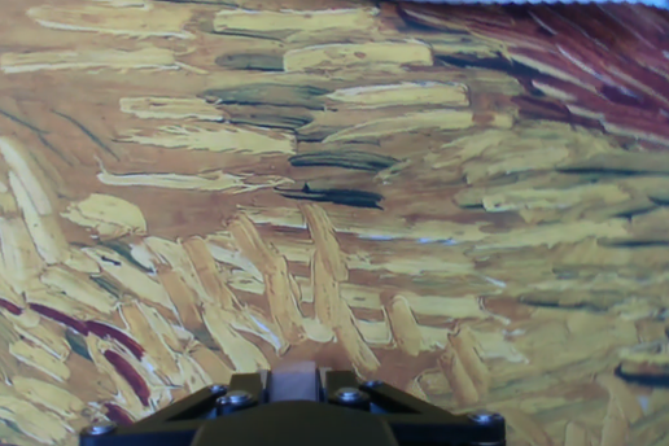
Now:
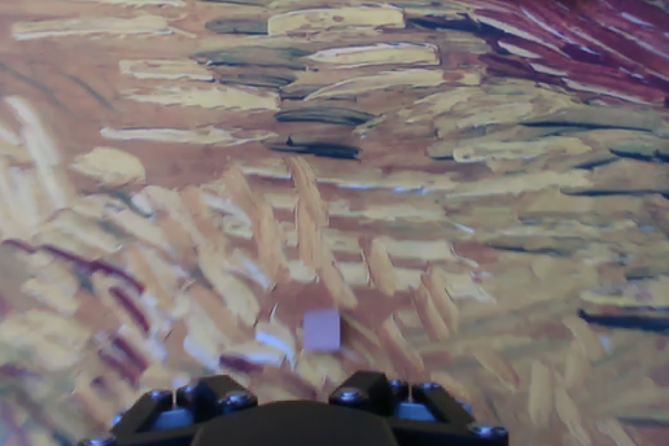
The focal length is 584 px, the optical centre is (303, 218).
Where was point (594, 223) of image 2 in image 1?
[632, 276]
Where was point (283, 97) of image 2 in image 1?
[299, 140]
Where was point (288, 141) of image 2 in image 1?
[304, 188]
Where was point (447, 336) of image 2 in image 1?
[476, 399]
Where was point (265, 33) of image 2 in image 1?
[280, 69]
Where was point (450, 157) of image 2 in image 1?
[480, 205]
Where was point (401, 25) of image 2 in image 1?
[428, 62]
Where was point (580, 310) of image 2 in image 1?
[617, 369]
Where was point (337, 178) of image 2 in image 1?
[357, 228]
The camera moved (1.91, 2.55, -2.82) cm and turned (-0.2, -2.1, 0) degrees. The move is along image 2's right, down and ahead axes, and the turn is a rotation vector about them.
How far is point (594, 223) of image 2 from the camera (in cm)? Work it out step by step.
Same point in image 1: (632, 276)
Lens distortion: small
Corrected for the turn = (632, 276) rotated by (0.2, 2.1, 0) degrees = (661, 275)
Disparity in x = 661 - 594 = 67 px
Pixels from centre = 661 - 303 = 358 px
Depth = (focal length · move right - pixels from centre · move ahead) / disparity = (584 · 1.91 - 358 · (-2.82)) / 67 = (1115.44 - (-1009.56)) / 67 = 2125 / 67 = 31.7 cm
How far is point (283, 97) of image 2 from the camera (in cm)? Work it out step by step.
Same point in image 1: (299, 140)
Lens distortion: small
Corrected for the turn = (299, 140) rotated by (0.2, 2.1, 0) degrees = (320, 138)
Disparity in y = 138 - 97 = 41 px
Pixels from centre = 138 - 218 = -80 px
Depth = (focal length · move down - pixels from centre · move ahead) / disparity = (584 · 2.55 - (-80) · (-2.82)) / 41 = (1489.2 - 225.6) / 41 = 1263.6 / 41 = 30.8 cm
